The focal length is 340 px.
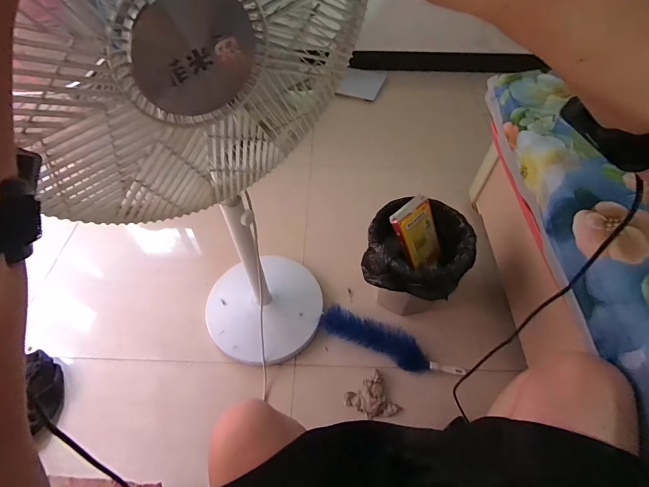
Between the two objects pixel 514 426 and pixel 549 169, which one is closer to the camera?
pixel 514 426

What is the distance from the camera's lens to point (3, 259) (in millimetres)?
144

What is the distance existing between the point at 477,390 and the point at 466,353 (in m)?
0.095

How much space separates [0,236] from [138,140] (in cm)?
16.5

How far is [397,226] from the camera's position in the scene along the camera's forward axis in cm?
88.0

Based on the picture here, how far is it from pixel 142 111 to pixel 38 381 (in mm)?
979

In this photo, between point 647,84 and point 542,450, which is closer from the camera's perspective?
point 647,84

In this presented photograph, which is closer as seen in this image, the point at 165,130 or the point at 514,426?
the point at 165,130

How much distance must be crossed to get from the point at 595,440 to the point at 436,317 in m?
0.536

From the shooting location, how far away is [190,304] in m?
1.050

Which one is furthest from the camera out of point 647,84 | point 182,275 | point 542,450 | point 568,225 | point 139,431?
point 182,275

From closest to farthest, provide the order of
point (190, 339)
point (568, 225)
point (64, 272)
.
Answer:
1. point (568, 225)
2. point (190, 339)
3. point (64, 272)

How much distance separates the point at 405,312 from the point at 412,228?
0.282 metres

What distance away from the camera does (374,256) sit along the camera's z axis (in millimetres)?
847

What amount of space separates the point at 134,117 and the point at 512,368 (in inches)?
39.38

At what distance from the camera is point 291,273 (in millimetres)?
1032

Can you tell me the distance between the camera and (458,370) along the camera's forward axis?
0.930 meters

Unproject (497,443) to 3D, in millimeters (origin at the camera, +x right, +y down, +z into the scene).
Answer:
(272, 315, 528)

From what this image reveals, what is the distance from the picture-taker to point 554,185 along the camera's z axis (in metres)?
0.691

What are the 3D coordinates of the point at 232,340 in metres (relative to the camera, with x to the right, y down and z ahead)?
(-0.257, 0.273, 0.941)

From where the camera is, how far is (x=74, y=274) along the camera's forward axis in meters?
1.257

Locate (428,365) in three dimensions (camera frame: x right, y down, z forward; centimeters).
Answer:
(28.5, 33.6, 92.3)

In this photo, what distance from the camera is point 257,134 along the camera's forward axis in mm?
372
